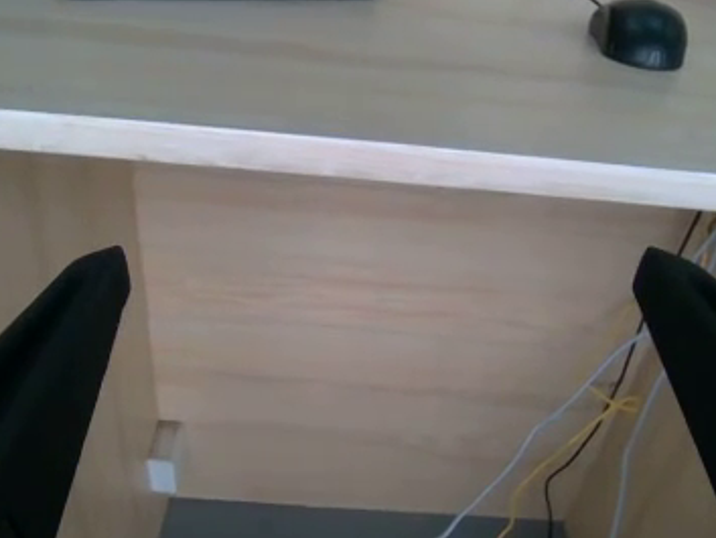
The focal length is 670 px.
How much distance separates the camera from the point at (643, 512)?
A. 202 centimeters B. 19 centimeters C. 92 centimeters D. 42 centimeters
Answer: C
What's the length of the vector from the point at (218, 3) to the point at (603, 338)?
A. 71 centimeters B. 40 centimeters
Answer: A
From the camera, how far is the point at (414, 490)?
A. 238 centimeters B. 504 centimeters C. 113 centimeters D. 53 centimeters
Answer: C
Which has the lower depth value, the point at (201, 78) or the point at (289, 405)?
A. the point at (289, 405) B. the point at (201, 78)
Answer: B
